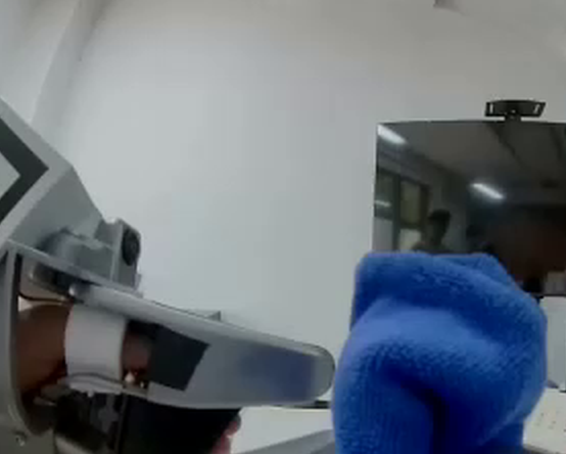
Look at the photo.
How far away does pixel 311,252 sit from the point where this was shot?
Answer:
148 centimeters.
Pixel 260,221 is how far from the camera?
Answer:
154 centimeters.
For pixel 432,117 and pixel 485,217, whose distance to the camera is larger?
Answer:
Pixel 432,117.
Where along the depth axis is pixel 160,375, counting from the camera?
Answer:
10 centimeters.
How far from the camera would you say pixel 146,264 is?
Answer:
160 centimeters.
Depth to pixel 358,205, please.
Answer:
150 centimeters.
